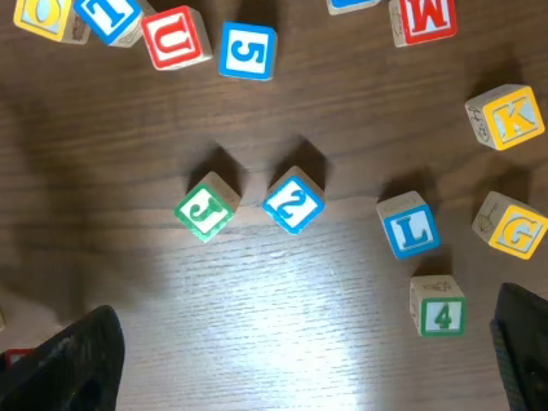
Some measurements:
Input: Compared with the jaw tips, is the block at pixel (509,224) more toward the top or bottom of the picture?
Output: top
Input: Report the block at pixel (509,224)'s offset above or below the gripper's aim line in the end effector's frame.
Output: down 6.6 cm
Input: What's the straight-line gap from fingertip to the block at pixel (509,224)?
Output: 21.7 cm
